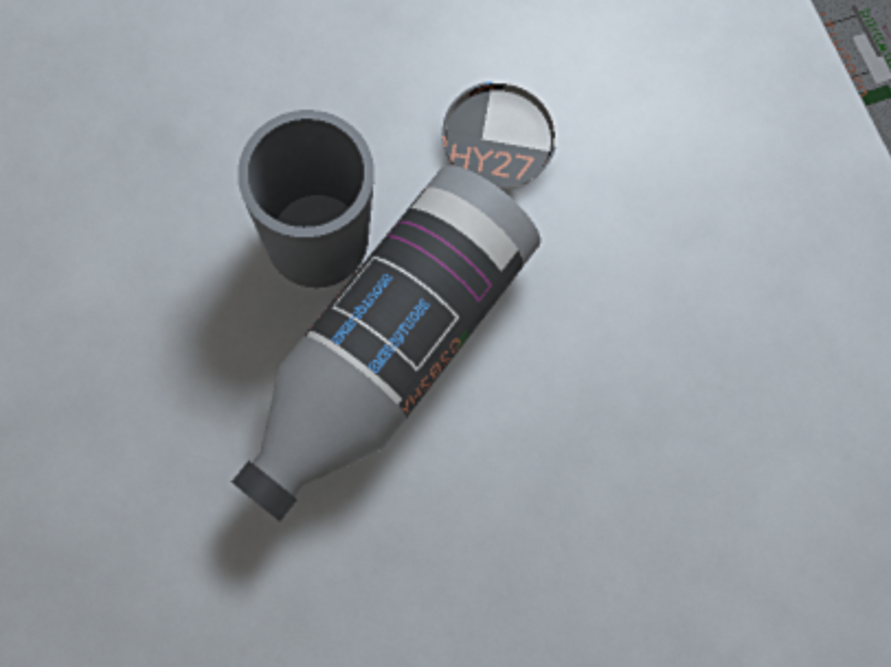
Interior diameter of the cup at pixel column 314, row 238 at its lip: 5.3cm
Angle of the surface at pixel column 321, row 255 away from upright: 2 degrees
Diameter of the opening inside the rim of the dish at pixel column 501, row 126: 6.0cm
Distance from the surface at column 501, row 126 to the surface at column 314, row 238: 16.2cm
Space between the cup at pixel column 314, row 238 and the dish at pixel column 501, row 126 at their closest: 5.5cm
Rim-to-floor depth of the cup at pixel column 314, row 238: 9.0cm
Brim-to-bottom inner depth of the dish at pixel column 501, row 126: 0.7cm
